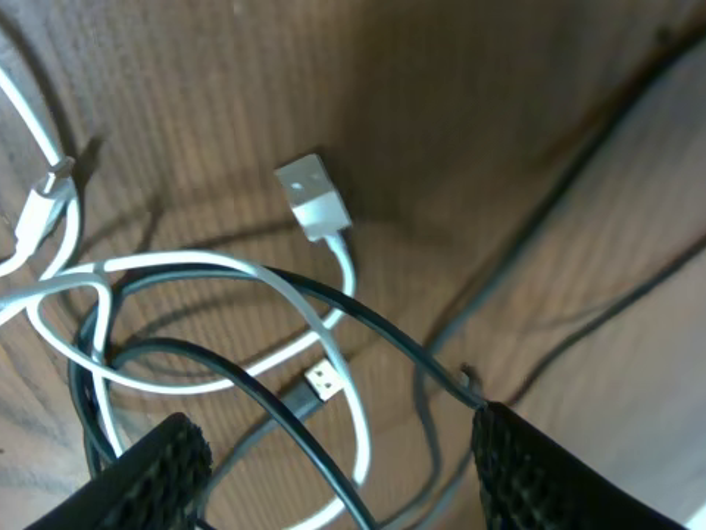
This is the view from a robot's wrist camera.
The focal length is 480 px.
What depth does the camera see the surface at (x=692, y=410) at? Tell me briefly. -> Somewhere near 14.0 in.
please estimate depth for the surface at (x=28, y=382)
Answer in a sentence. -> The camera is 6.1 in from the surface at (x=28, y=382).
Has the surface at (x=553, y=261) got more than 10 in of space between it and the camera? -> nope
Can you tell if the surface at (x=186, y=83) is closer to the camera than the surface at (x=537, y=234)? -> yep
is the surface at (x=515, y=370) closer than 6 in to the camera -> nope
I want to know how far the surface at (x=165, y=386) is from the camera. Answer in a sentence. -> I'd estimate 6.7 in.
